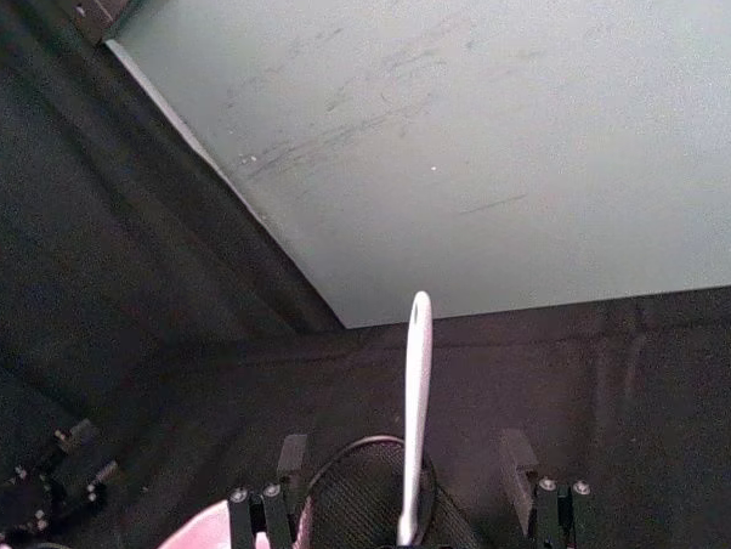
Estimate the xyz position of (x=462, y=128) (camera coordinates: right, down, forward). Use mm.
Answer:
(137, -208, 674)

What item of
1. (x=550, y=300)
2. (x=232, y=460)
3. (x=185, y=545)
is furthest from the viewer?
(x=550, y=300)

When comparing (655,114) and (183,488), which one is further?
(655,114)

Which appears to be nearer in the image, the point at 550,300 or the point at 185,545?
the point at 185,545

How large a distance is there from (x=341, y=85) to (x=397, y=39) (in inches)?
4.59

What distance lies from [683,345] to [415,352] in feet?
0.740

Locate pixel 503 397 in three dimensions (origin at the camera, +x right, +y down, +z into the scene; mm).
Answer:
(111, 99, 383)

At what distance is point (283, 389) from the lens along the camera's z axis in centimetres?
56.6

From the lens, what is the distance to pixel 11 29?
76.1 centimetres

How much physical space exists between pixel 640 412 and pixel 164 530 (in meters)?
0.456

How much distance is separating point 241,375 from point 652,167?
605 mm

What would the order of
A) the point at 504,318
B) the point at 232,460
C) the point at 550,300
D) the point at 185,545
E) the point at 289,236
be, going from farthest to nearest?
1. the point at 289,236
2. the point at 550,300
3. the point at 232,460
4. the point at 504,318
5. the point at 185,545

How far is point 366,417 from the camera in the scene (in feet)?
1.502

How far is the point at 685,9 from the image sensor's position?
1.581ft

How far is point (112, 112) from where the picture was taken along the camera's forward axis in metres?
0.838

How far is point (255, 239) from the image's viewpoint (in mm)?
964

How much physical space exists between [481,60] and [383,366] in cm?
40.2

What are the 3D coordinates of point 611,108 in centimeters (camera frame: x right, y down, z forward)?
(30.1, -20.3, 57.5)

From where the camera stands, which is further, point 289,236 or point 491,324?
point 289,236

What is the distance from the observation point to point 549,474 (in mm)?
321

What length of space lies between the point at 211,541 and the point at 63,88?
78.6 centimetres

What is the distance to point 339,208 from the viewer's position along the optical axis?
882 mm

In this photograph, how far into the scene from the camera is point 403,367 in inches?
18.60
